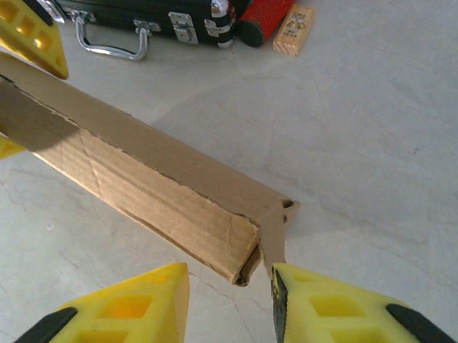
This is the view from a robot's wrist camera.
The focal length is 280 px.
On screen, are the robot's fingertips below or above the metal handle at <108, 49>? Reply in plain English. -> In the photo, the robot's fingertips are below the metal handle at <108, 49>.
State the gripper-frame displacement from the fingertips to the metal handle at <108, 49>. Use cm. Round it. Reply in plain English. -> To touch the metal handle at <108, 49>, the robot must shift its gripper 15 centimetres to the left, 6 centimetres up and 32 centimetres forward.
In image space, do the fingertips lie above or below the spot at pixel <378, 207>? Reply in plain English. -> The fingertips appear below the spot at pixel <378, 207> in the photo.
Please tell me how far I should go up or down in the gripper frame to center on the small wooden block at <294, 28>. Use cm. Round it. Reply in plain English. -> In the wrist view, the vertical jog that puts the tool tip in line with the small wooden block at <294, 28> is 8 centimetres up.
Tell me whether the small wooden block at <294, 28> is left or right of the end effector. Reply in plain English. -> Horizontally, the small wooden block at <294, 28> is offset from the gripper to the right.
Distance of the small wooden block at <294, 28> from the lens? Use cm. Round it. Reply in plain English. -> The small wooden block at <294, 28> sits 32 centimetres from the camera.
